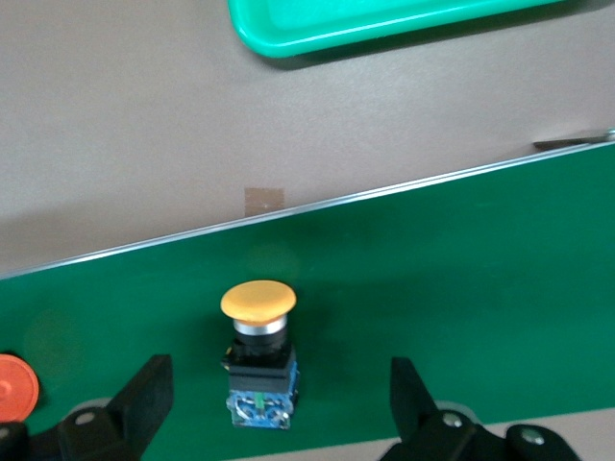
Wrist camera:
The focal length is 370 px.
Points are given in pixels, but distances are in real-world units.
distance from pixel (599, 15) to pixel (392, 233)? -> 194 millimetres
distance from pixel (209, 163) to pixel (565, 376)? -> 260 millimetres
distance from pixel (90, 196) to pixel (89, 19)? -> 125 millimetres
What depth would a depth sensor at the camera report for pixel (89, 19)? -> 257 millimetres
